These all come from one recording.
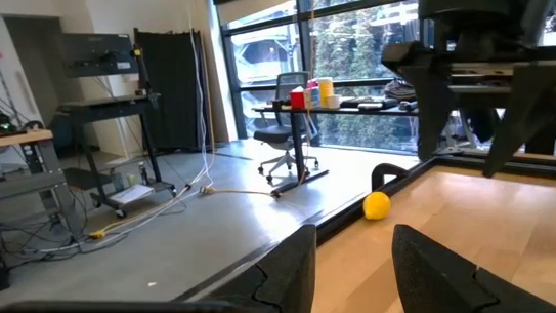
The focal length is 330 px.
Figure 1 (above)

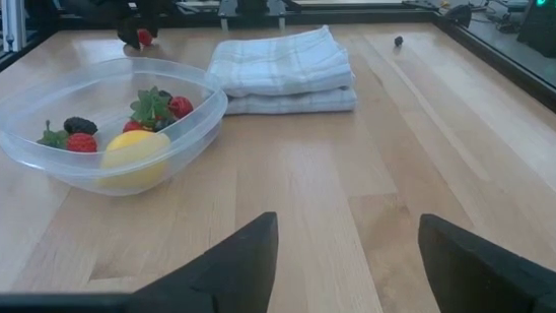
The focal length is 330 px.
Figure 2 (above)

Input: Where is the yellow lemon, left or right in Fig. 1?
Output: right
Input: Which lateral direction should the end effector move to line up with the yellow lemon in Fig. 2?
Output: left
